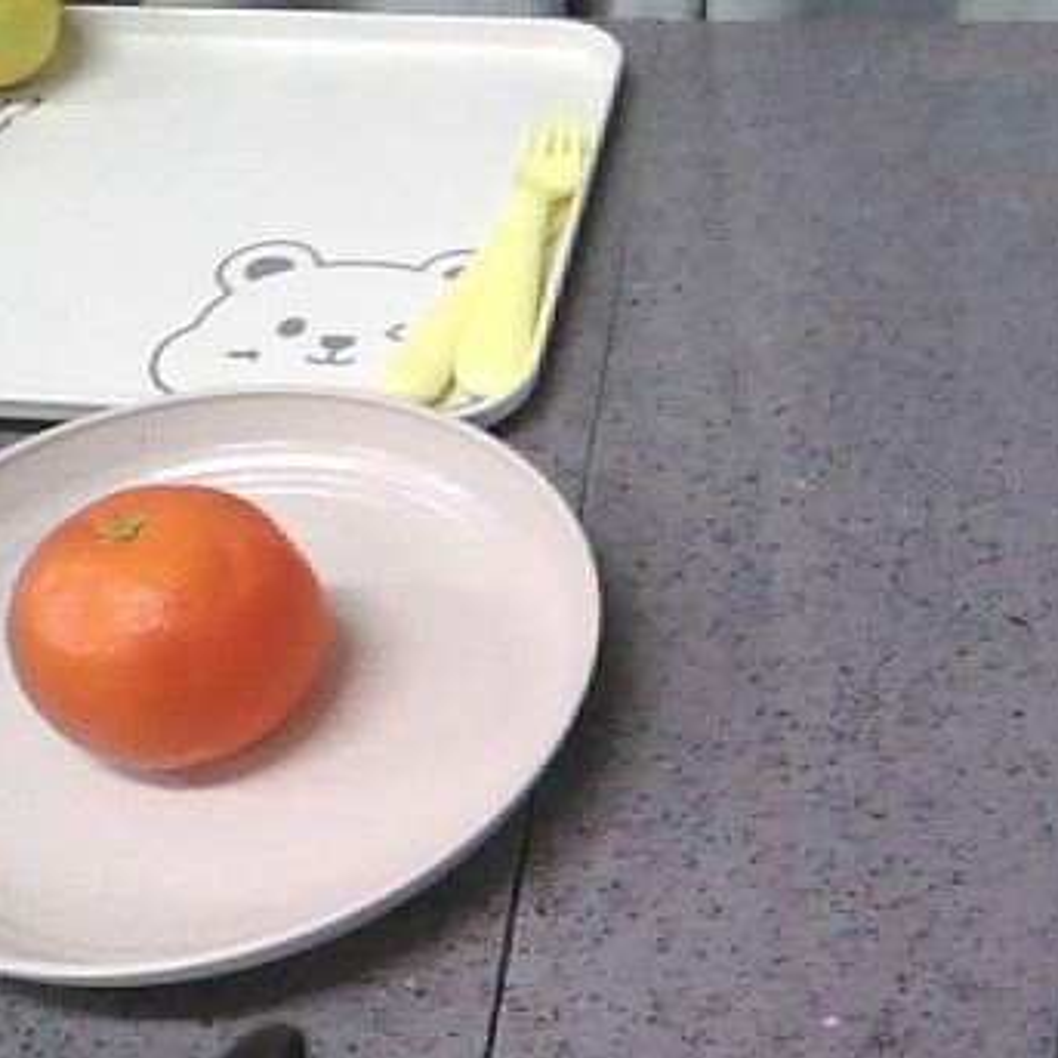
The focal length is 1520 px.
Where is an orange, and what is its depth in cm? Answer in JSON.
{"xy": [171, 630], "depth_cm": 35.1}
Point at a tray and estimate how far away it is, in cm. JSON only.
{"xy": [87, 239], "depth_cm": 54.8}
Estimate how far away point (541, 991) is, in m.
0.334
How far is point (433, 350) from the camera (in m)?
0.489
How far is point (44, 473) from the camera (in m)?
0.437
